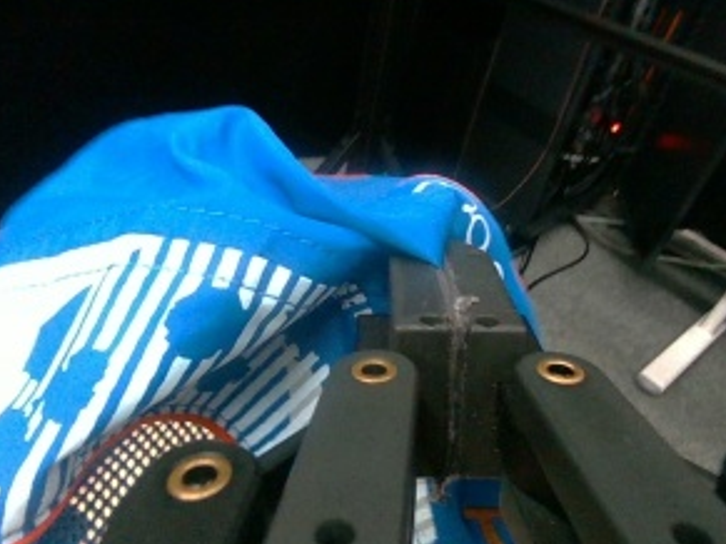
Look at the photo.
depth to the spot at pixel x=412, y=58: 4.7ft
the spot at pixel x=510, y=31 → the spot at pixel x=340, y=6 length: 1.4ft
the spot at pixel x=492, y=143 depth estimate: 4.8ft
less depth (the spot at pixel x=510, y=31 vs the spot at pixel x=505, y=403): the spot at pixel x=505, y=403
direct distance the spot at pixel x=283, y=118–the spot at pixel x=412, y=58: 1.3ft
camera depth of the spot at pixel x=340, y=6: 4.3ft
